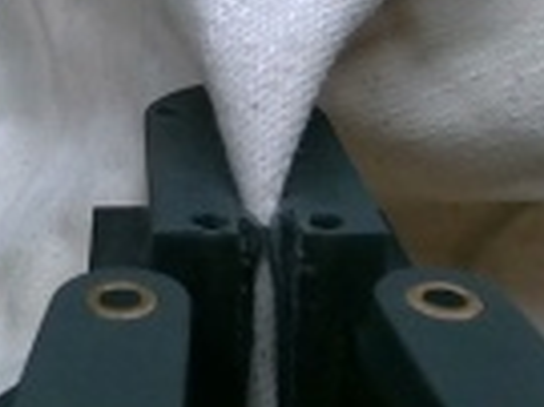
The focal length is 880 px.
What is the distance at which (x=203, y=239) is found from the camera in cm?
7.9

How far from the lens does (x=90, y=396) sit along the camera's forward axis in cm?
5.9

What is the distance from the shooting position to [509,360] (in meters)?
0.066

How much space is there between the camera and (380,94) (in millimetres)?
116

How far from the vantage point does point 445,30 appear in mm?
113

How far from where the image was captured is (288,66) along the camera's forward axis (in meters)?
0.093

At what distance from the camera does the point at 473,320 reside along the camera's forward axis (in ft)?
0.232

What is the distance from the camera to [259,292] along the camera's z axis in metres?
0.085
